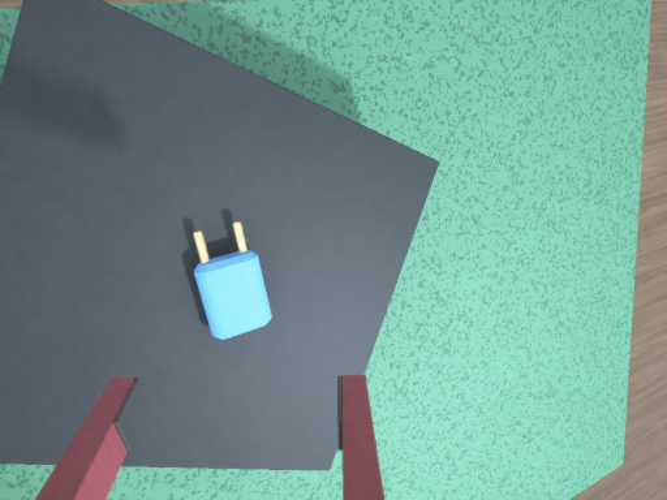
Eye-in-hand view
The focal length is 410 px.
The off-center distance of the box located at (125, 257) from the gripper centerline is 70 millimetres left.
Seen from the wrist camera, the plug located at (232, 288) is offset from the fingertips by 22 millimetres left.
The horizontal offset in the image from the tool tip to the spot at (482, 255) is 174 millimetres right.
